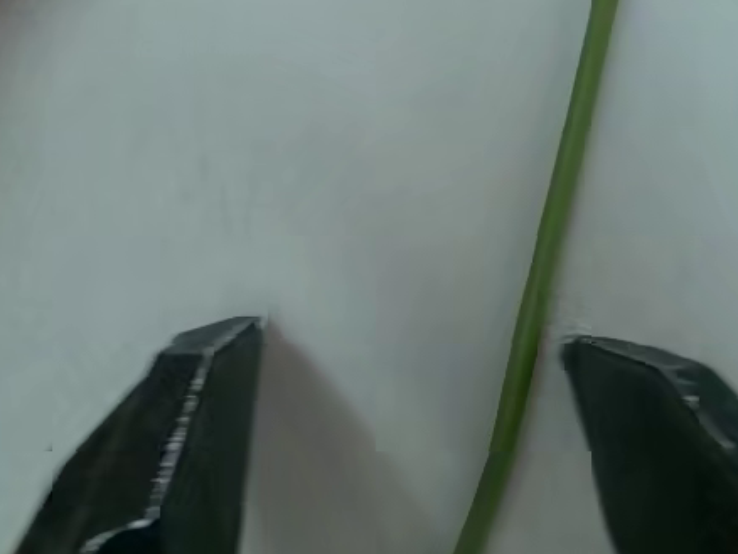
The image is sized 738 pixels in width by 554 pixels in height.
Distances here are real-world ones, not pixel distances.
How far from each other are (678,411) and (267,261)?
0.217 feet

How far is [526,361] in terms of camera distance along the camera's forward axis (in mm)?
104

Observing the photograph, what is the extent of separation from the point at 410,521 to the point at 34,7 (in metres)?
0.11

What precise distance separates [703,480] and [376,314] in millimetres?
54

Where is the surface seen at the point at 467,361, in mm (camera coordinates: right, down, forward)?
(16, 13, 104)

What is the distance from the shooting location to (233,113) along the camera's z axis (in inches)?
4.51

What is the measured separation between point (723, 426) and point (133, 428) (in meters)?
0.06

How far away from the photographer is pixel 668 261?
0.11 m

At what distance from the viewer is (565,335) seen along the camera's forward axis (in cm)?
10.4

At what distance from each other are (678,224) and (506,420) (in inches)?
1.65

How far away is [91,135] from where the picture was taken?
0.379 feet

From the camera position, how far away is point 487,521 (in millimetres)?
100

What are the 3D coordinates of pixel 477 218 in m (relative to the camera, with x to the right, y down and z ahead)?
(0.018, -0.009, 0.108)

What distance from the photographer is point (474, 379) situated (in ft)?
0.34

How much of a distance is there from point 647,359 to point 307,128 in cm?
6.5

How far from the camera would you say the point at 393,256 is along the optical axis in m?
0.11

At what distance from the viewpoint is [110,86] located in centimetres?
11.7

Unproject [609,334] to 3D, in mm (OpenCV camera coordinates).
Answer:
(38, 9, 104)
